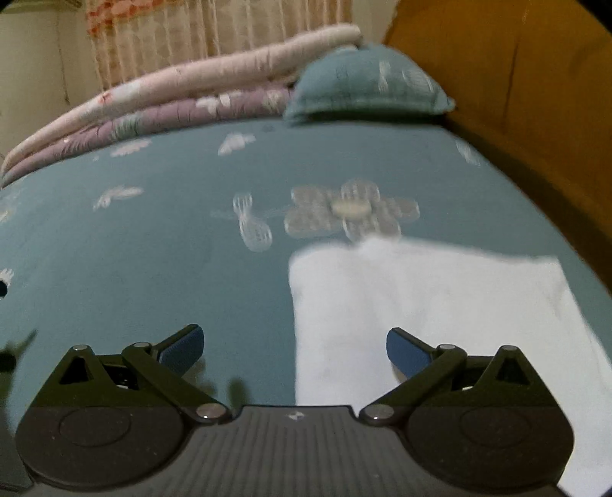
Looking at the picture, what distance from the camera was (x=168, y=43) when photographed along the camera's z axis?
165.6 centimetres

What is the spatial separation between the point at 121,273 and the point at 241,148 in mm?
351

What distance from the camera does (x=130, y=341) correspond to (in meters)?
0.188

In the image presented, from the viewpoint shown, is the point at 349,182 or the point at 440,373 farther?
the point at 349,182

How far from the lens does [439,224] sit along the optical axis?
0.271 meters

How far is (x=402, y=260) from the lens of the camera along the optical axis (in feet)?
0.686

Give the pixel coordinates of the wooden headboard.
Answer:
[516,96]

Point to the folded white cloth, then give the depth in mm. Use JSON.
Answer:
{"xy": [432, 314], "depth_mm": 166}

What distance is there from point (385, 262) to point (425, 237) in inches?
3.02

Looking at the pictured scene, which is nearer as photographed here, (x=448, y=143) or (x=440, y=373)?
(x=440, y=373)

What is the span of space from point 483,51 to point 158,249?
69.6 cm

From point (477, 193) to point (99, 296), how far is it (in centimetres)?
46.9

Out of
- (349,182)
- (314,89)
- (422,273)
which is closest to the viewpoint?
(422,273)

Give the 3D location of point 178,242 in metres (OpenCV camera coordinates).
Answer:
(-0.123, -0.020, 0.275)

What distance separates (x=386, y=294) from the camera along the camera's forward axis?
18.6cm

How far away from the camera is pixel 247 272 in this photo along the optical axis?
0.770 feet

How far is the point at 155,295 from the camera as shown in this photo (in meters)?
0.221

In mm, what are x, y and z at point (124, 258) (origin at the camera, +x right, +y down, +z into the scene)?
(-184, -3, 260)

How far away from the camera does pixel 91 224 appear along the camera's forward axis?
0.327 meters
